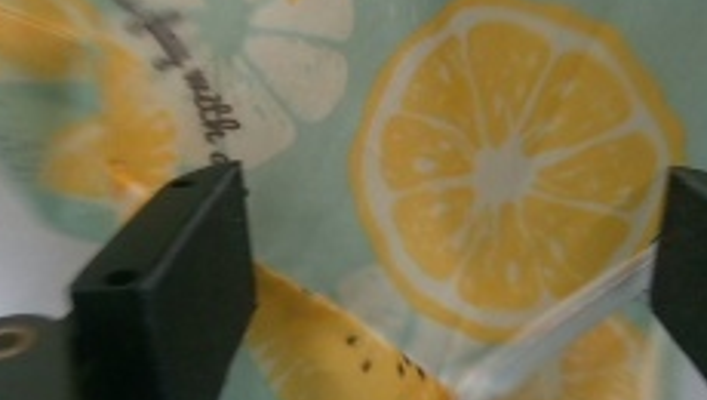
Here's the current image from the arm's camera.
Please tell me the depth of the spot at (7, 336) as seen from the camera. approx. 0.08 metres
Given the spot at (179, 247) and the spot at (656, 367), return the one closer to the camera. the spot at (179, 247)
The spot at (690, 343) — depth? approx. 0.09 metres
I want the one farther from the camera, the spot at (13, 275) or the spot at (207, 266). the spot at (13, 275)
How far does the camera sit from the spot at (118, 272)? approx. 0.08 metres
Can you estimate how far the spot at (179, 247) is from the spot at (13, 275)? approx. 0.10 metres
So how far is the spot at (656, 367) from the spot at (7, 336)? approx. 0.12 metres
